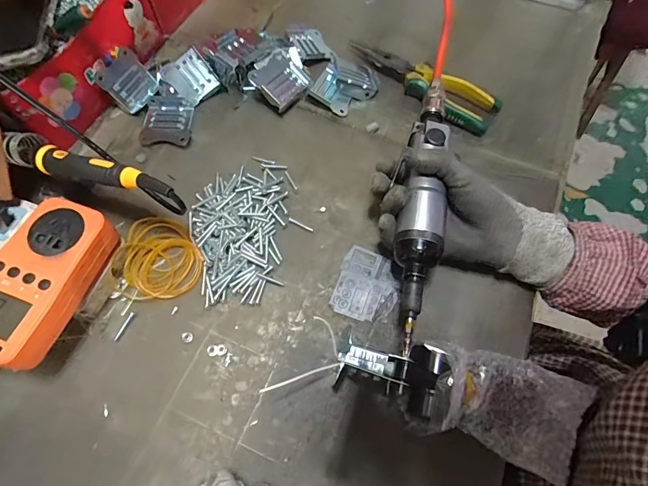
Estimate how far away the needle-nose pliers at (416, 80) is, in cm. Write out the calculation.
Edge pixels: (350, 41), (491, 122)
Actual span parallel to the image plane: about 19.5 cm
Span in pixels = sqrt((491 - 350)^2 + (122 - 41)^2) = 163 px
Focal length: about 390 px
Depth = focal length * actual span / span in pixels = 390 * 19.5 / 163 = 46.7 cm
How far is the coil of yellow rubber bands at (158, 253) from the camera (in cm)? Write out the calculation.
Edge pixels: (112, 261), (204, 261)
Actual span parallel to the image plane: about 8.5 cm
Span in pixels = 204 - 112 = 92 px
Depth = focal length * actual span / span in pixels = 390 * 8.5 / 92 = 36.0 cm
